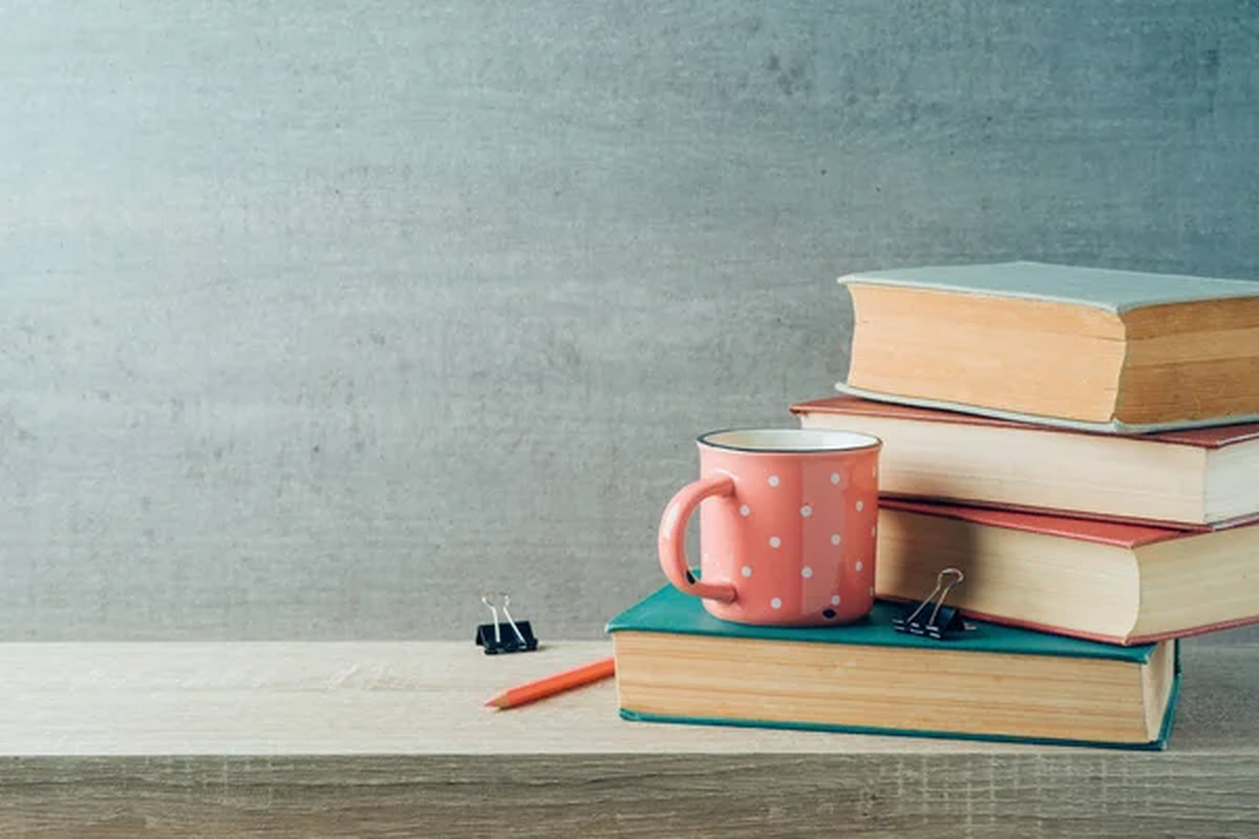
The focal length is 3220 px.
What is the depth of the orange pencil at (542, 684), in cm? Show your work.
Edge pixels: (486, 706), (615, 666)
Real span across the view: about 6.3 cm
Span in the image = sqrt((615 - 486)^2 + (706 - 666)^2) = 135 px
Distance = focal length * real span / span in the image = 3220 * 6.3 / 135 = 150.3 cm
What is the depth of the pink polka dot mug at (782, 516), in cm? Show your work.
Edge pixels: (658, 529), (877, 529)
Real span across the view: about 9.8 cm
Span in the image = 877 - 658 = 219 px
Distance = focal length * real span / span in the image = 3220 * 9.8 / 219 = 144.1 cm
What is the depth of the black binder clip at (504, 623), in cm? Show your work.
Edge pixels: (475, 640), (538, 640)
Real span across the view: about 3.2 cm
Span in the image = 538 - 475 = 63 px
Distance = focal length * real span / span in the image = 3220 * 3.2 / 63 = 163.6 cm
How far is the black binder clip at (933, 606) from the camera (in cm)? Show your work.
Edge pixels: (893, 624), (966, 624)
Real span across the view: about 3.2 cm
Span in the image = 966 - 893 = 73 px
Distance = focal length * real span / span in the image = 3220 * 3.2 / 73 = 141.2 cm
